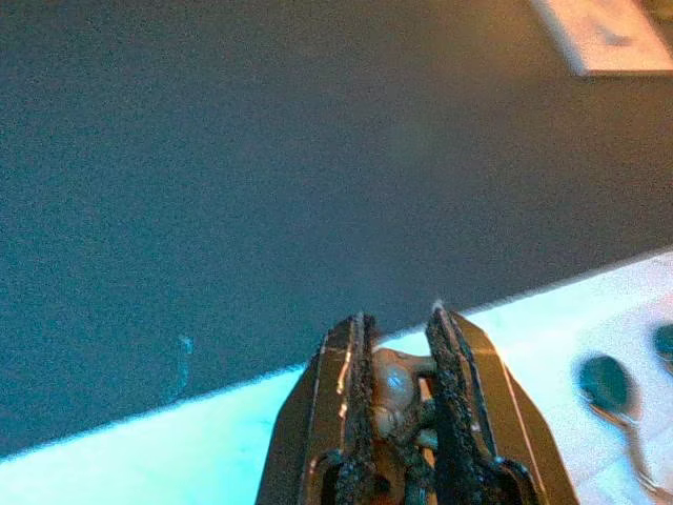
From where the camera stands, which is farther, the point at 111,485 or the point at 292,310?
the point at 292,310

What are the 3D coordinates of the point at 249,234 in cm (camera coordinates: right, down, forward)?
(-2.9, -0.6, 13.8)

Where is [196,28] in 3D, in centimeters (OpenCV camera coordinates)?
(-5.6, -8.6, 16.5)

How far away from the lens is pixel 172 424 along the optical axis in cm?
10.8

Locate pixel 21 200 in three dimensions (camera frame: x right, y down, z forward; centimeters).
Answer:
(-9.1, -1.5, 12.1)

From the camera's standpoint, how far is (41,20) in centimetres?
14.6

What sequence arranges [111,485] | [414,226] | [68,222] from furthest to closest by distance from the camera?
[414,226]
[68,222]
[111,485]

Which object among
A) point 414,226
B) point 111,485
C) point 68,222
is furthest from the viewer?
point 414,226

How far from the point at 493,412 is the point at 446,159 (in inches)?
5.03

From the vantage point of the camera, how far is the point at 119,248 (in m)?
0.125

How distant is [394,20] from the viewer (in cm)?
21.0

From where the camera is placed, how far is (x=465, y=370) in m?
0.081

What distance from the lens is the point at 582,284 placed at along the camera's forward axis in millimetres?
175

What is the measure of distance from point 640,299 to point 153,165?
20.0cm

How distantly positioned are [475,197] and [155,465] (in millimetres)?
146

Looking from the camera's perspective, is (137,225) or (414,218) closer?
(137,225)

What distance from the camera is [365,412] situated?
8.2 cm

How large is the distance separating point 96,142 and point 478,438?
13.5cm

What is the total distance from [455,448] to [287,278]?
0.076m

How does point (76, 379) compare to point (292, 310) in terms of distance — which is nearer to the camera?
point (76, 379)

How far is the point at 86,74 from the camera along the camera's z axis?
14.2 centimetres

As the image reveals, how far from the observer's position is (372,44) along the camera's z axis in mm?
197

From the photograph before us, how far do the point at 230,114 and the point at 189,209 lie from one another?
0.135 ft
